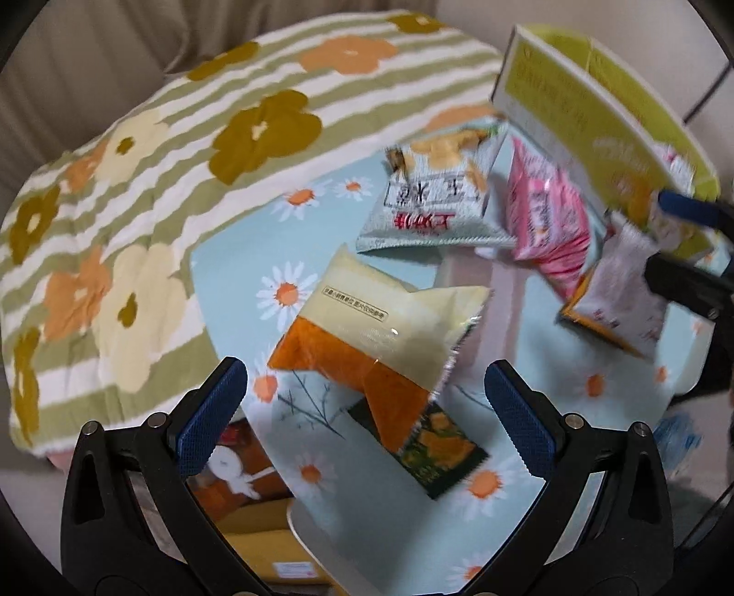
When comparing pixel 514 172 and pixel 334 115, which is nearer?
pixel 514 172

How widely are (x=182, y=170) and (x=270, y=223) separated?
1.454 feet

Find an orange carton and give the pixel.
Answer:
(247, 463)

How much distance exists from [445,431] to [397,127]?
1.781ft

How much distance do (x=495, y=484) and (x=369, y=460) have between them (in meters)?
0.103

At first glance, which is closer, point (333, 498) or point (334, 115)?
point (333, 498)

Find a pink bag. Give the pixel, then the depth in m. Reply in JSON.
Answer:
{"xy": [545, 215], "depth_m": 0.165}

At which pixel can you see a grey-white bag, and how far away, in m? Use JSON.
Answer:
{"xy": [436, 196], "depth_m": 0.171}

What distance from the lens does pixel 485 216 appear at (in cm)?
16.3

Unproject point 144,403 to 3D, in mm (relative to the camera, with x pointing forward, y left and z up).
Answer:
(323, 364, -200)

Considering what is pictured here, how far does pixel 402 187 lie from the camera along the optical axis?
197mm

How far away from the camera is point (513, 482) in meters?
0.159

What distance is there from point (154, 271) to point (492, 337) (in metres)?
0.524

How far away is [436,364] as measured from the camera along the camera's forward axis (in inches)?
5.51

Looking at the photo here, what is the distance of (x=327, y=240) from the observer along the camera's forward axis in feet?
0.751

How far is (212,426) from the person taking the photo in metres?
0.073

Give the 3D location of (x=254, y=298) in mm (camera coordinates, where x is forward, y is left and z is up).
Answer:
(212, 89, -14)

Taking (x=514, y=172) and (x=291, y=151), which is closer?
(x=514, y=172)

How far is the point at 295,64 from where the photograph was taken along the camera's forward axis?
2.042 ft

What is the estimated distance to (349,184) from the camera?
25.2 cm
